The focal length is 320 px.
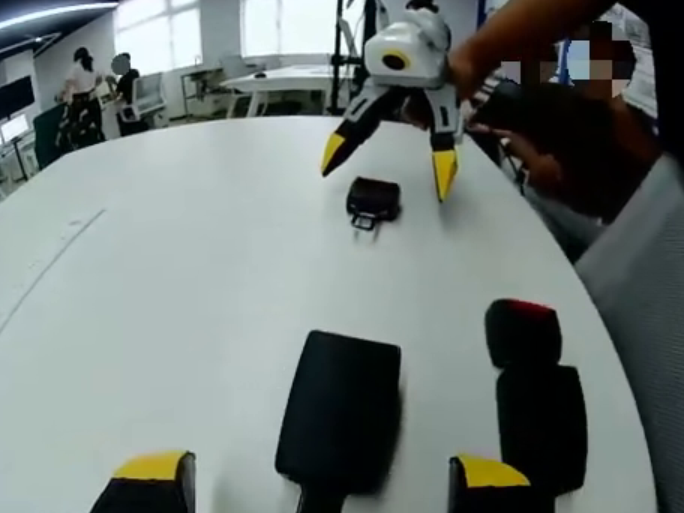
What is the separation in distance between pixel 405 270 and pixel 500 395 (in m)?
0.12

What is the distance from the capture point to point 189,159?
0.45 meters

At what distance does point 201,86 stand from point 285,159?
3969 millimetres

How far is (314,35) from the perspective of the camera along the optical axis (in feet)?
10.68

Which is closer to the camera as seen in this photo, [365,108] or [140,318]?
[140,318]

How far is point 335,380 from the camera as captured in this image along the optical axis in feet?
0.44

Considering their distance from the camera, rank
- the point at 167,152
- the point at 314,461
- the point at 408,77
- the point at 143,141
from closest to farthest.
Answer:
the point at 314,461 < the point at 408,77 < the point at 167,152 < the point at 143,141

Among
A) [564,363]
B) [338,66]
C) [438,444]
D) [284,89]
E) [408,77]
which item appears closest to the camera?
[438,444]

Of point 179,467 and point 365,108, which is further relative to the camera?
point 365,108

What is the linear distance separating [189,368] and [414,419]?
13.2cm

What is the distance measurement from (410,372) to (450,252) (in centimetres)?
13.2

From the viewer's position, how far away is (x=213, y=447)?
0.417 feet

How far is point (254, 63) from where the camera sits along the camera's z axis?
11.202 feet

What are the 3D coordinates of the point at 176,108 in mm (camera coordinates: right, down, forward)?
(-2090, -2034, 3445)

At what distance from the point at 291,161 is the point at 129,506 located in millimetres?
424

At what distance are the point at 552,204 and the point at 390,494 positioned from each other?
84.9 cm

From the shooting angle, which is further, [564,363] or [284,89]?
[284,89]

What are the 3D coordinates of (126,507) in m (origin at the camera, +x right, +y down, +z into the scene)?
(-0.057, 0.064, 0.049)

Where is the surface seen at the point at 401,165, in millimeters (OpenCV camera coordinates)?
(83, -128, 429)

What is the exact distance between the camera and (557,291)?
9.39 inches

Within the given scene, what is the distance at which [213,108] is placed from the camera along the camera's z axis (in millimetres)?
3541

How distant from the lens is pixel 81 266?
23.8 centimetres

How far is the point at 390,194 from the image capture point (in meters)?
0.30
